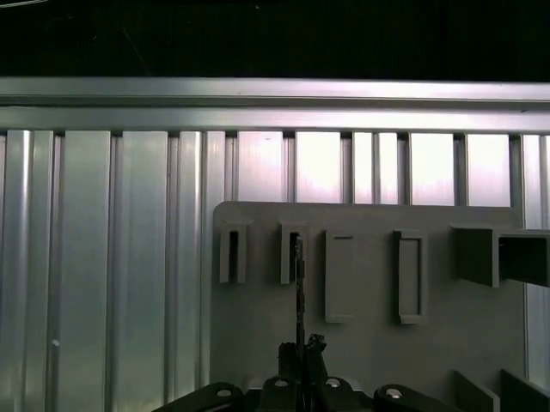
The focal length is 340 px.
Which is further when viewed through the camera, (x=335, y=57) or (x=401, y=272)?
(x=335, y=57)

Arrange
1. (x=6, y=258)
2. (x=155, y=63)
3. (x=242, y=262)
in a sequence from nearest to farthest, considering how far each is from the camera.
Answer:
(x=242, y=262) < (x=6, y=258) < (x=155, y=63)

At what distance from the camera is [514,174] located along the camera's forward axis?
23.7 cm

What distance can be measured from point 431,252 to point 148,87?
0.222 m

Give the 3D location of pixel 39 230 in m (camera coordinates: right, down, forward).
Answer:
(-0.159, 0.014, 0.228)

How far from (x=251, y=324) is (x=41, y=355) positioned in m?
0.143

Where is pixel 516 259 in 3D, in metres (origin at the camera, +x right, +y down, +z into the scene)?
(0.153, 0.032, 0.213)

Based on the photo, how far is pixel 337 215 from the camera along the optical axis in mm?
225

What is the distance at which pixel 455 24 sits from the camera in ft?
3.399

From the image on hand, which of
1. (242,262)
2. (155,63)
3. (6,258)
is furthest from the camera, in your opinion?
(155,63)

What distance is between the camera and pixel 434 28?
1.033 m

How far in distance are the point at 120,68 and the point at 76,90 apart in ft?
2.999

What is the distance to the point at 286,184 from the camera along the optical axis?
23.3 centimetres

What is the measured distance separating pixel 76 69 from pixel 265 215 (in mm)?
1074

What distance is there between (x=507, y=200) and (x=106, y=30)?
116.1 cm

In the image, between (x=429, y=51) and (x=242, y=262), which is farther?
(x=429, y=51)

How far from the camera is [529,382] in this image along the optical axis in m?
0.206

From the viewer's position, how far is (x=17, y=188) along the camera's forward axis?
0.228 m

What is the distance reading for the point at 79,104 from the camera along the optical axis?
0.235m

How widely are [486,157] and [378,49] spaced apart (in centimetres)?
92.5

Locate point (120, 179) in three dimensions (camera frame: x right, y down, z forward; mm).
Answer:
(-105, -20, 230)

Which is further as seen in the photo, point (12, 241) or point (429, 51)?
point (429, 51)

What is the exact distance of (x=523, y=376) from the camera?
0.737 ft
